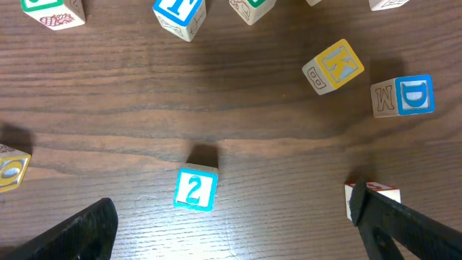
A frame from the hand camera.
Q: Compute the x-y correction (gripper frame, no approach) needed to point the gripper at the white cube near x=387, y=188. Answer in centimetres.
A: It's 12cm right and 5cm down.
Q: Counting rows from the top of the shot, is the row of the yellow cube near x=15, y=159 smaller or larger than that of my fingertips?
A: The row number is smaller for the yellow cube near x=15, y=159.
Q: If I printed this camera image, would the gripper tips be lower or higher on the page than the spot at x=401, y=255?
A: The gripper tips are higher in the camera image.
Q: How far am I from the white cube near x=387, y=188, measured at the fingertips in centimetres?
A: I'd put it at 15cm.
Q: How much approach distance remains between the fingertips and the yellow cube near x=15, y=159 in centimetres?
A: 8cm.
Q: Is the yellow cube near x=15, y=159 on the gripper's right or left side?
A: Going by the photo, left.
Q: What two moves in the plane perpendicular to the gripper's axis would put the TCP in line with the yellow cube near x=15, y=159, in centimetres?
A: Move the gripper 17cm left and 3cm down.
